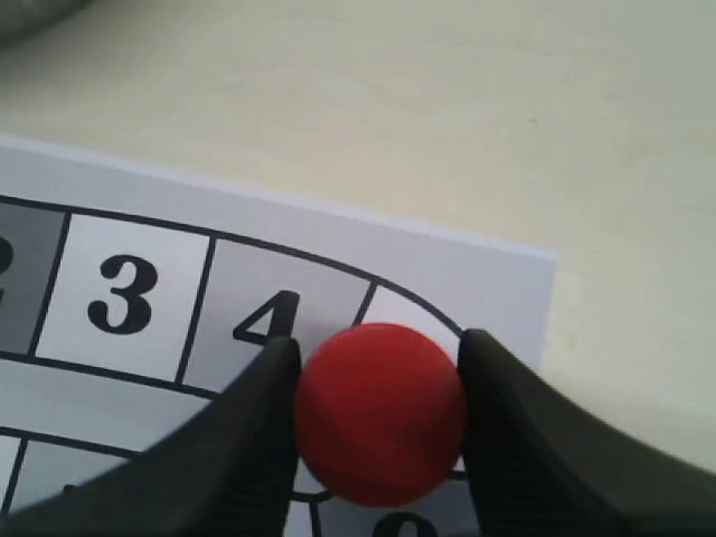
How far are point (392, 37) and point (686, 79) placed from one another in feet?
0.299

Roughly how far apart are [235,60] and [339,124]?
40mm

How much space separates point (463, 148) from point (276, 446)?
0.359ft

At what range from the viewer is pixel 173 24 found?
0.591 feet

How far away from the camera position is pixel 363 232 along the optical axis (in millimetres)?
165

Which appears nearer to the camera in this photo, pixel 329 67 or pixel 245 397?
pixel 245 397

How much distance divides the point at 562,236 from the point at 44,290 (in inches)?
6.10

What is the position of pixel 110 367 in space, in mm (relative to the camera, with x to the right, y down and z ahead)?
(-72, 35, 162)

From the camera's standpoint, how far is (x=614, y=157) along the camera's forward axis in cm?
16.7

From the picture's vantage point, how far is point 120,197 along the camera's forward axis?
170 millimetres

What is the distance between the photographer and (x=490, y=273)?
16.2cm

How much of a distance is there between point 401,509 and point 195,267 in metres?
0.090

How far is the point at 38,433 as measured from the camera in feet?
0.525

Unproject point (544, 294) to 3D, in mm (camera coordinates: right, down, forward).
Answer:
(54, 14, 160)

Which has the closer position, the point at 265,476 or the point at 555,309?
the point at 265,476

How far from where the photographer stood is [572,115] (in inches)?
6.68

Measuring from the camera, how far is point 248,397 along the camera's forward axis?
0.089 metres

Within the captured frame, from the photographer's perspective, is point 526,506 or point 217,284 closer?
point 526,506

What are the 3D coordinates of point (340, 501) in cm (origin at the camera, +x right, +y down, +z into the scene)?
(-0.5, 7.1, 15.3)

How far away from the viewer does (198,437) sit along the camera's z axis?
0.077 meters

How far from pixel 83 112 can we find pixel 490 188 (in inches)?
5.11
